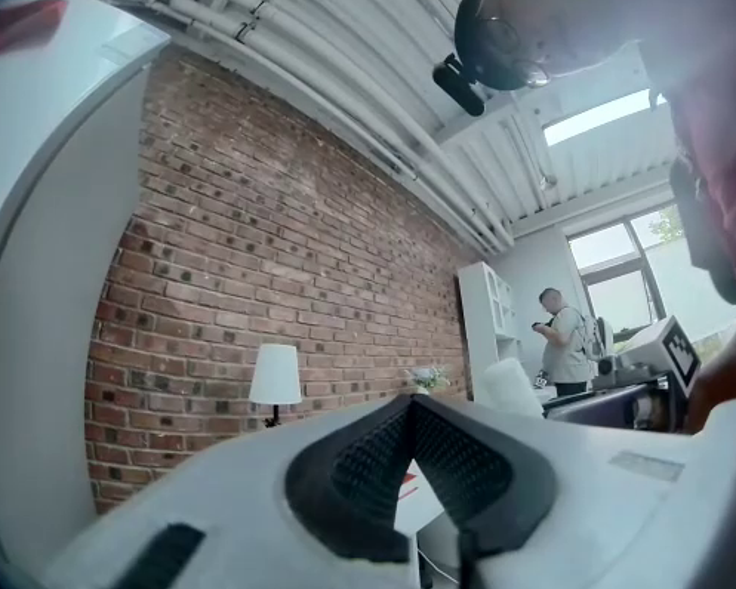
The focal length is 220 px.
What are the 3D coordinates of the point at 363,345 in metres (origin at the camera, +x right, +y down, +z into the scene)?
(-0.024, 0.253, 1.099)

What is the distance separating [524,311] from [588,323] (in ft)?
3.079

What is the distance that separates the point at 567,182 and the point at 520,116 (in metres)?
1.212

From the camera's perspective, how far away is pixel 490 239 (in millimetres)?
2312

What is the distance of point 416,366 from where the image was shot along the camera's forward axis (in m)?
1.306

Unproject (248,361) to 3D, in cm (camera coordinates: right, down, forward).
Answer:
(-42.8, 23.6, 75.0)

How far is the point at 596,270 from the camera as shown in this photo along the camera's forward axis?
188.0 cm

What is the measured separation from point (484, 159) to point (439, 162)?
0.691 m

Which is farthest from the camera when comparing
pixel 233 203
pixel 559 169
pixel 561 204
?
pixel 561 204

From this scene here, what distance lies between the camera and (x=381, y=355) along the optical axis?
1153 mm

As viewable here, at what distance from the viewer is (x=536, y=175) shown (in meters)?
1.764

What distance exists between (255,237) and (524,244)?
2953mm

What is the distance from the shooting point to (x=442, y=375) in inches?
44.00

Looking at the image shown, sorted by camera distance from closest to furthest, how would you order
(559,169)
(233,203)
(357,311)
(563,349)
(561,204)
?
(233,203) < (357,311) < (563,349) < (559,169) < (561,204)

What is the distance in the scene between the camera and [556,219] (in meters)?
2.093

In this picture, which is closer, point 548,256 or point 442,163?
point 442,163

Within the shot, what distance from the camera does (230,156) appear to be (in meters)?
0.858

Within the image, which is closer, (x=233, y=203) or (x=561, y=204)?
(x=233, y=203)

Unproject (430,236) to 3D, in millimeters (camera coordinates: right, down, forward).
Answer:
(531, -511, 1846)

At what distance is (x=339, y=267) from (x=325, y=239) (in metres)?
0.160

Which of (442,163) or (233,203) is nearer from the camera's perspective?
(233,203)

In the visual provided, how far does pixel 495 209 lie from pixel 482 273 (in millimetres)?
1231

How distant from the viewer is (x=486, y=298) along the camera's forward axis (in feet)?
5.385
